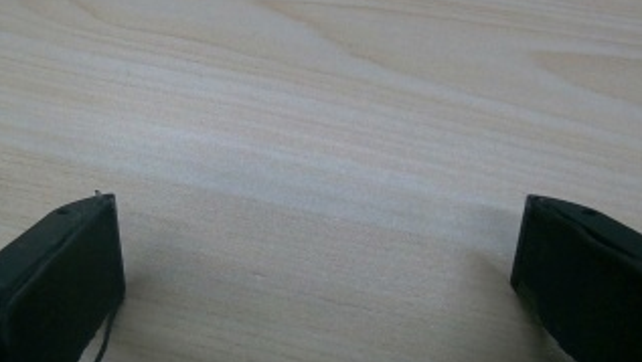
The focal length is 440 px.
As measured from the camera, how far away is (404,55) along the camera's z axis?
0.444 ft

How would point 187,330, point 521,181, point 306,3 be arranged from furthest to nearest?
point 306,3 → point 521,181 → point 187,330

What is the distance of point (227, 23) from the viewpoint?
13.7cm

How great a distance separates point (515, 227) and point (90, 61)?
0.412 ft

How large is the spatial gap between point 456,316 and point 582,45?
0.321 ft

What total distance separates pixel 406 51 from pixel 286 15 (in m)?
0.039

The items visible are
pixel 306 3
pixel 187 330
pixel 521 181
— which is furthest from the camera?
pixel 306 3

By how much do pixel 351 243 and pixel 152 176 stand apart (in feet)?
0.172

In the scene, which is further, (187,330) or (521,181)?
(521,181)

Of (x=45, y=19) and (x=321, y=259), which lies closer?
(x=321, y=259)

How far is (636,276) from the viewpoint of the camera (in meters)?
0.065

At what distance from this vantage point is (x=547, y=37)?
0.144 m

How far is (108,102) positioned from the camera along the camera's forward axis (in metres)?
0.118

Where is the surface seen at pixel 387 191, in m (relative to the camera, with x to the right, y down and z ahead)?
(0.016, 0.003, 0.113)

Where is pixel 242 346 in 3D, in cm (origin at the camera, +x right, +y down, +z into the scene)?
(-1.7, 3.5, 9.1)

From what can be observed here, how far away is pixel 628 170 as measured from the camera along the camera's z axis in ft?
0.400

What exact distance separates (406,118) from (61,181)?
9.2cm

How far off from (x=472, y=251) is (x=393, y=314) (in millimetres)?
25

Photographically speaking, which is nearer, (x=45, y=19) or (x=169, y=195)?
(x=169, y=195)

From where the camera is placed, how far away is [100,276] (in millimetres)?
74

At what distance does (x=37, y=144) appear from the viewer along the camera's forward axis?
110 millimetres

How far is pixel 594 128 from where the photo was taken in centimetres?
12.8

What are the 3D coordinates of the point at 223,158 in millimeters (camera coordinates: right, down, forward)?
(-25, -6, 113)
